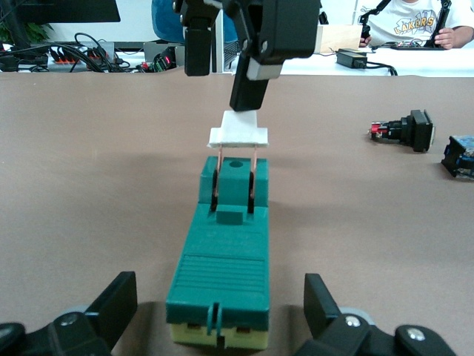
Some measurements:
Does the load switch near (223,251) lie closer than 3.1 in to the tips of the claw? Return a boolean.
True
